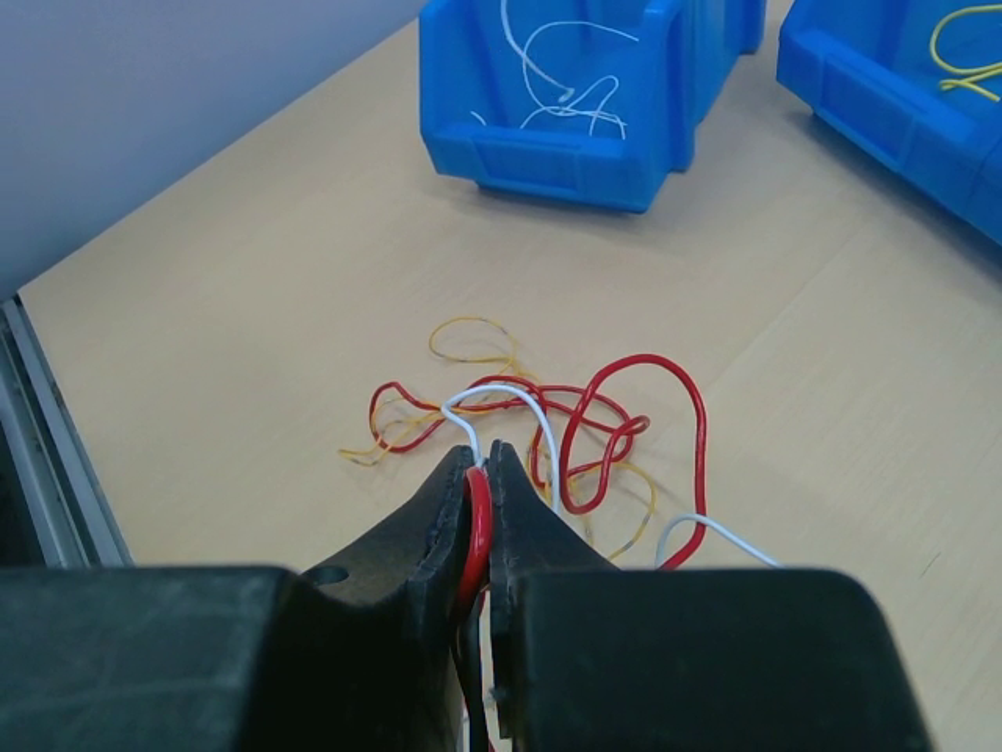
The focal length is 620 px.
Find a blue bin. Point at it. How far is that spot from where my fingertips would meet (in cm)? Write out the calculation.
Where the fingertips would meet: at (482, 460), depth ≈ 14.9 cm
Blue bin: at (580, 105), depth ≈ 44.6 cm
Ahead = object depth − fingertip depth = 44.6 − 14.9 = 29.7 cm
Right of the fingertips ≈ 6.0 cm
Down from the fingertips ≈ -21.8 cm
Straight-line distance = √(ahead² + right² + down²) = √(29.7² + 6.0² + (-21.8)²) = 37.3 cm
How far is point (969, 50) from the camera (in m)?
0.371
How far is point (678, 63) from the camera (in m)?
0.318
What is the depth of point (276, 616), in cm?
3.3
